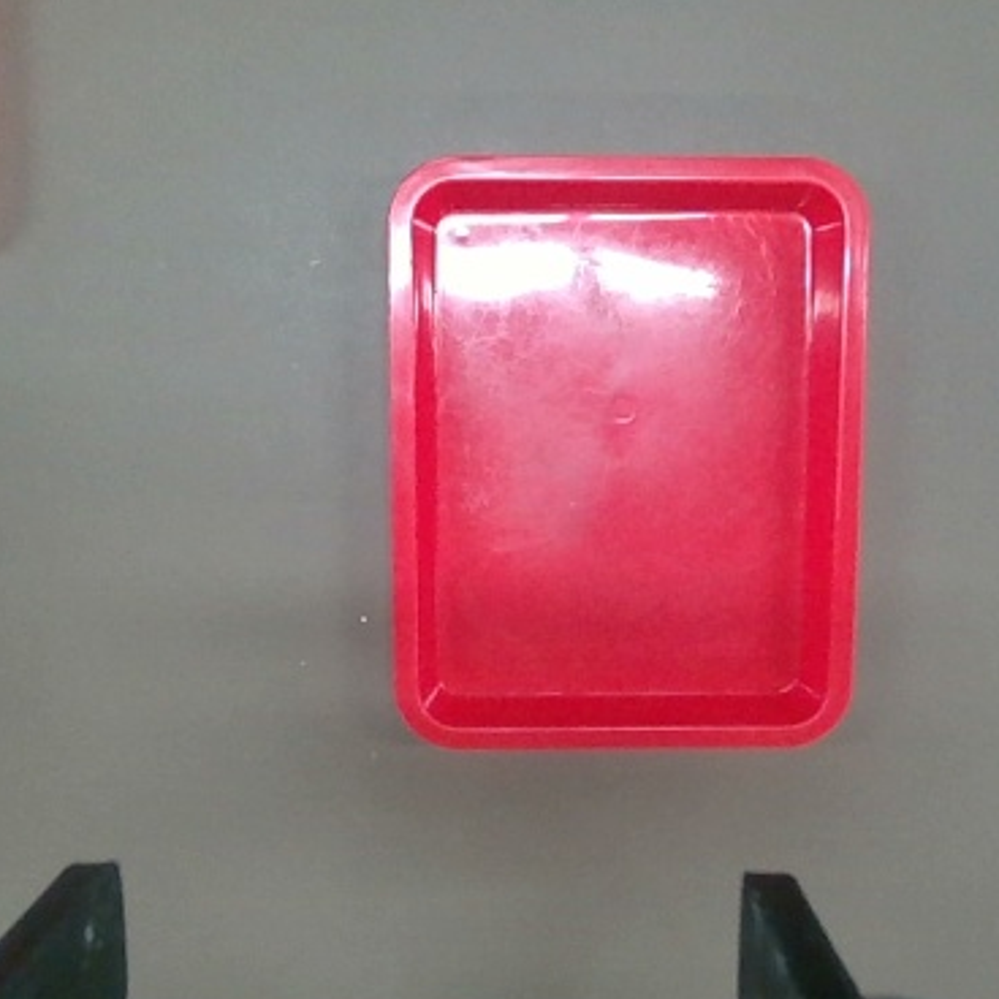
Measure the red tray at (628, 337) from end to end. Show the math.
Real size ≈ 33.0 cm
Endpoints: (629, 158), (629, 745)
Apparent size = 745 - 158 = 587 px
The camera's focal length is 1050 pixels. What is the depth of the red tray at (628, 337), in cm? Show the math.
Distance = focal length · real size / apparent size = 1050 · 33.0 / 587 = 59.0 cm
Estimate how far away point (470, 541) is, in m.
0.624
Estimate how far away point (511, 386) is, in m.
0.614
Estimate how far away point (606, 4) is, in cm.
59.0
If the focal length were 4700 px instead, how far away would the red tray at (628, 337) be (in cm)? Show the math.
Distance = focal length · real size / apparent size = 4700 · 33.0 / 587 = 264.2 cm
